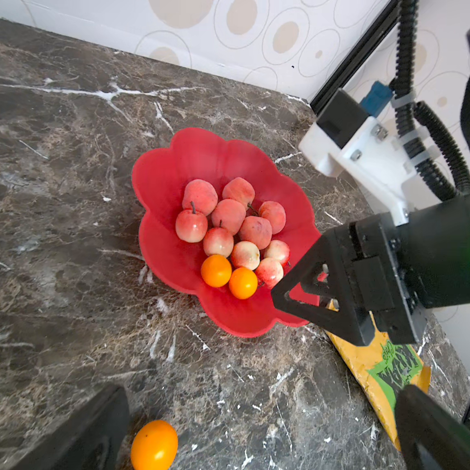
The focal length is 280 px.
> To get the tool pointing straight at the red bowl at <169, 186>, which way do I go and by how much (centimeters)? No need to be exact. Return JSON. Count right and down as positive.
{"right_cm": -10, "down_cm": 0}
> Would the gripper still be short of the red bowl at <169, 186> after advancing 50 cm in the direction it points? Return JSON.
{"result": false}
